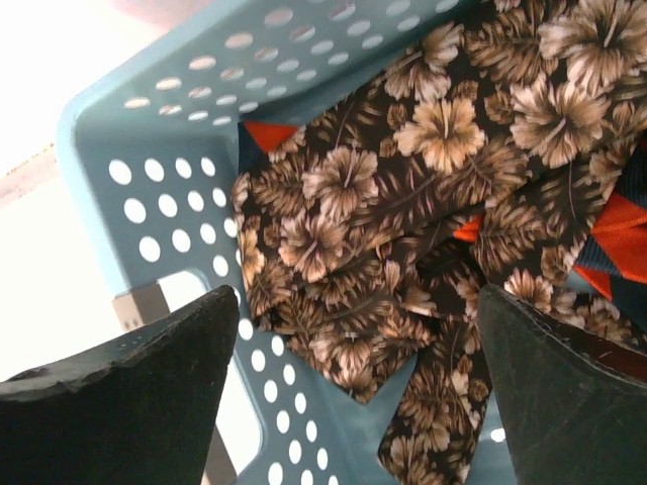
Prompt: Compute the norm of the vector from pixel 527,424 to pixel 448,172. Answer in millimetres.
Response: The Euclidean distance from pixel 527,424 to pixel 448,172 measures 85 mm.

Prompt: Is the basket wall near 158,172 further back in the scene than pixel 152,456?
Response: yes

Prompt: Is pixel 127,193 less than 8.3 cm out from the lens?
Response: no

